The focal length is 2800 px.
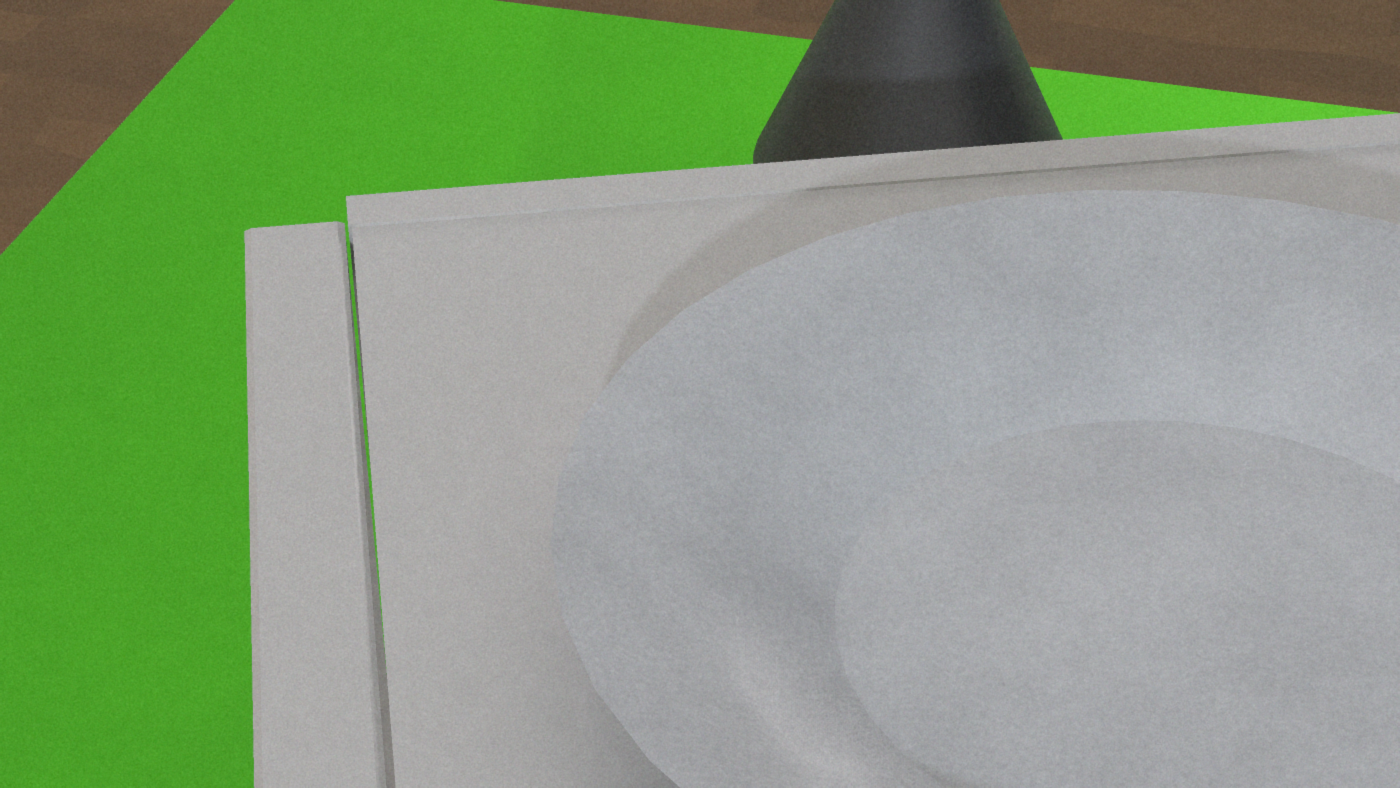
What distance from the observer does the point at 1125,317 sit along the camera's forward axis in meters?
0.35

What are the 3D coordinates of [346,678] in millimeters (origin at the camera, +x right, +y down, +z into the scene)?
(-39, 32, 312)

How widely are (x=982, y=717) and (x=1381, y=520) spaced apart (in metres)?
0.06

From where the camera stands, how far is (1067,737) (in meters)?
0.30

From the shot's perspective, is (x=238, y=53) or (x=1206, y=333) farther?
(x=238, y=53)

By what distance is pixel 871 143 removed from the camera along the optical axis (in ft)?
1.62

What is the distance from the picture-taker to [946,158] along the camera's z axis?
40.5 cm

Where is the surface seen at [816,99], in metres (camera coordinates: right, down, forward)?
(0.021, -0.053, 0.500)

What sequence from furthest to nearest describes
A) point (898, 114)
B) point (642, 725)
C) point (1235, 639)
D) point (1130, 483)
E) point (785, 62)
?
point (785, 62) → point (898, 114) → point (1130, 483) → point (1235, 639) → point (642, 725)

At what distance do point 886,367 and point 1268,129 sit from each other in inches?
3.88

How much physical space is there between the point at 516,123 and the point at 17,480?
0.649ft

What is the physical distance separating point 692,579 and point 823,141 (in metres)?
0.20

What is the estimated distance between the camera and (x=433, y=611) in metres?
0.32

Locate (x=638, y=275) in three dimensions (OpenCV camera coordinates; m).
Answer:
(-0.008, -0.016, 0.381)

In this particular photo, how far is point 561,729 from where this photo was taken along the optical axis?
30.5 centimetres

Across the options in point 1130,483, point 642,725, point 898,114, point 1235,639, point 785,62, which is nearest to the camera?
point 642,725

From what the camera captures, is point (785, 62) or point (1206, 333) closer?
point (1206, 333)

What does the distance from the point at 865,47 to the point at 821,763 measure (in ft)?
0.76

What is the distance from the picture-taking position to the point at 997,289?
0.35 metres

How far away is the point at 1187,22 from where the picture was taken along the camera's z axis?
106.07 inches

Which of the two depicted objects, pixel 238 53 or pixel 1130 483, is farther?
pixel 238 53

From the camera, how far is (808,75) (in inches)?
19.82

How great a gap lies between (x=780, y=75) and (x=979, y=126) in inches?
12.45
